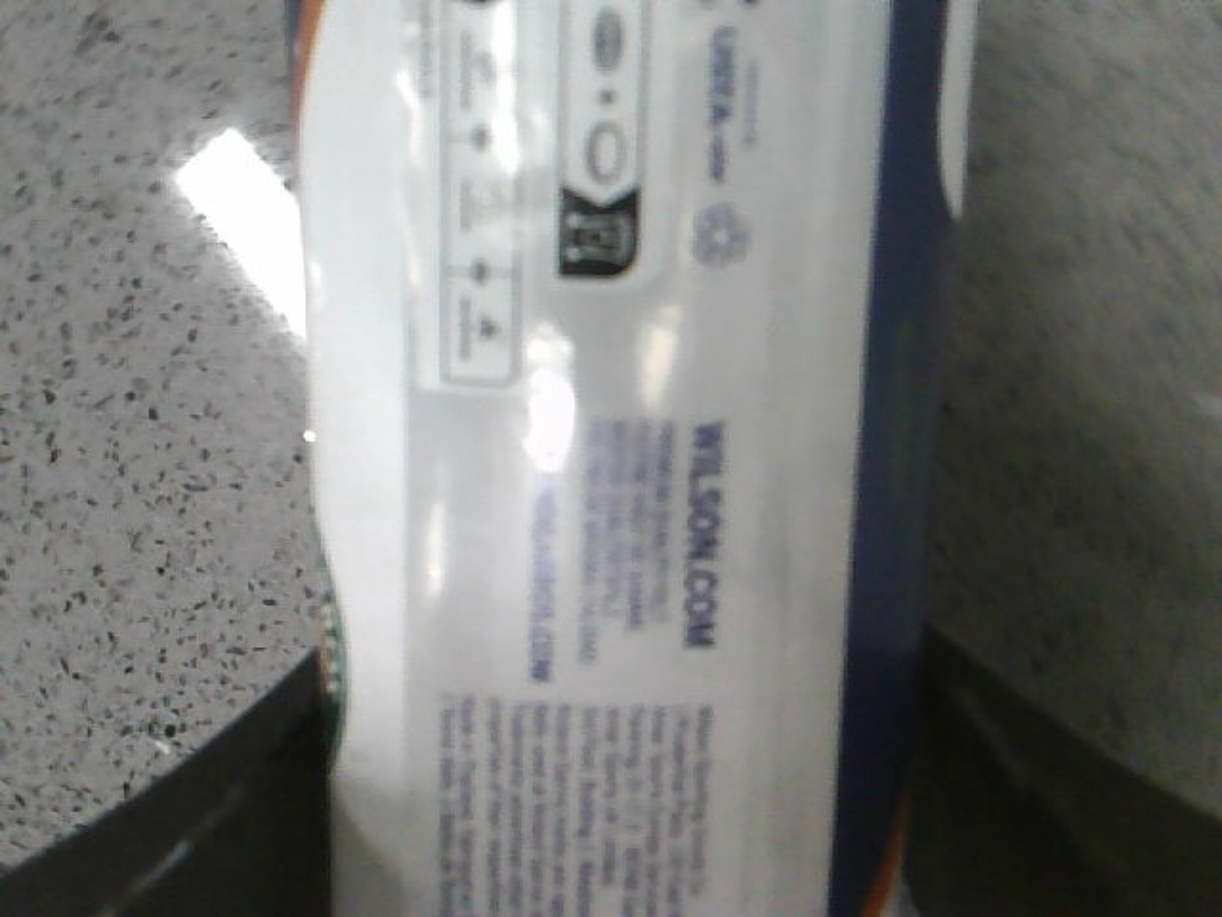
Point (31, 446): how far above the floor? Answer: Around 0.0 cm
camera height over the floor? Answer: Around 17.1 cm
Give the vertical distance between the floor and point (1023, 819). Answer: Around 10.4 cm
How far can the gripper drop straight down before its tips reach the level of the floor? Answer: Around 5.8 cm
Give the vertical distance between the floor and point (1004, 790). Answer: Around 10.1 cm
